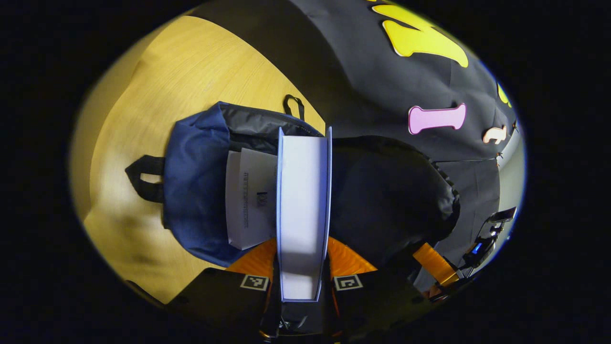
Camera distance of the spot at (374,84)?
Answer: Maybe 32.9cm.
Camera distance of the spot at (280,84)?
Answer: Maybe 33.6cm.
Camera distance of the spot at (238,101)?
Answer: Maybe 23.2cm.
Camera distance of the spot at (290,230)?
Answer: Maybe 10.7cm.
Camera distance of the spot at (296,284)?
Answer: Maybe 10.4cm.
Camera distance of the spot at (269,132)?
Answer: Maybe 24.5cm.
How much distance separates the camera from the spot at (290,166)?
Answer: About 11.0cm from the camera.
Could you work out the distance between the spot at (290,166) and the spot at (269,132)?
Answer: 15.9cm or so.
